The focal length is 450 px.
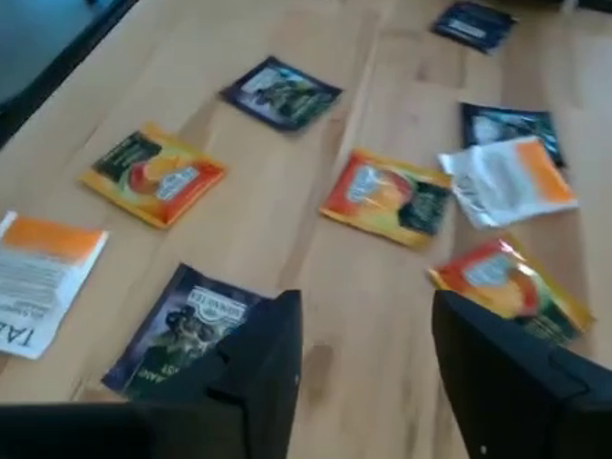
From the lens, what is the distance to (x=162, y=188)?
303 millimetres

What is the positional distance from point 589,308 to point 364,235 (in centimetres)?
14.3

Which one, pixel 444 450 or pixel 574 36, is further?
pixel 574 36

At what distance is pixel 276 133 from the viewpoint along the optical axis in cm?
34.0

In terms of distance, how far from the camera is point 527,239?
0.288 m

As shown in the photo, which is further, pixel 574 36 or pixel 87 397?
pixel 574 36

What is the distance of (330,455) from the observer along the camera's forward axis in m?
0.215

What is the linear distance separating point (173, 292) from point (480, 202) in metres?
0.207

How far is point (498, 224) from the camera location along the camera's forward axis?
29.2 centimetres

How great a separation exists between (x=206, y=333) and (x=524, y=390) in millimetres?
207

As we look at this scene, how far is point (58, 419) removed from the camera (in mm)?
35

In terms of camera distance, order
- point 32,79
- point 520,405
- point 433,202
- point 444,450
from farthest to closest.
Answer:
point 32,79
point 433,202
point 444,450
point 520,405

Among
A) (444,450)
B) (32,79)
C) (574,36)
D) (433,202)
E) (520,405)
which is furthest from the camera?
(574,36)

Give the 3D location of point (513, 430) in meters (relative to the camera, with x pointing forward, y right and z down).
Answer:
(0.068, 0.033, 0.032)

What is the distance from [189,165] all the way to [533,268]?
0.238 metres

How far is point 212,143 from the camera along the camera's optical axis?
33.3cm

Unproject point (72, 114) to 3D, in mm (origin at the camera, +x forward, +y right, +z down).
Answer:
(348, -176, -87)

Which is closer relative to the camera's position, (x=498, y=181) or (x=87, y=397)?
(x=87, y=397)

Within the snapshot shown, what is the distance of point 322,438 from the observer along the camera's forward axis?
0.721ft

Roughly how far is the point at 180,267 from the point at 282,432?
0.204 meters

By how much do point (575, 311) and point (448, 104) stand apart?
191 millimetres

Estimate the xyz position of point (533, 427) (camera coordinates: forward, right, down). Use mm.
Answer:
(63, 33, 29)

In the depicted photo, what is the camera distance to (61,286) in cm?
26.4
